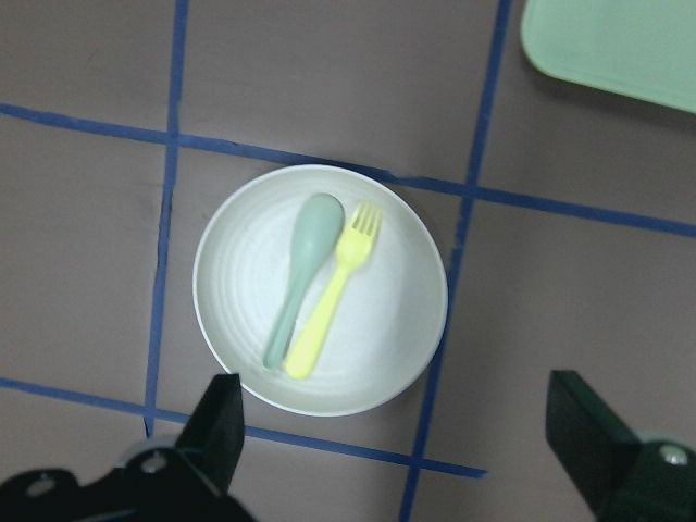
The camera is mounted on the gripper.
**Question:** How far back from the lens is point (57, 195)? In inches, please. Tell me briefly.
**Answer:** The camera is 16.3 inches from point (57, 195).

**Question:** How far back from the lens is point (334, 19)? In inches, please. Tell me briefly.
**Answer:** The camera is 14.9 inches from point (334, 19).

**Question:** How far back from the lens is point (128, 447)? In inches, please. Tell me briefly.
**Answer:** The camera is 18.0 inches from point (128, 447).

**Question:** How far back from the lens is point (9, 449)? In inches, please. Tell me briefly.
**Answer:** The camera is 18.2 inches from point (9, 449).

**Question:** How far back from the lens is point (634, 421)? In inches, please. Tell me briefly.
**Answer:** The camera is 17.0 inches from point (634, 421).

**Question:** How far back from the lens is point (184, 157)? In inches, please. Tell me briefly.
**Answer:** The camera is 15.9 inches from point (184, 157).

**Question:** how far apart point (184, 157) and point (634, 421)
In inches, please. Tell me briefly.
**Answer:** 17.1 inches

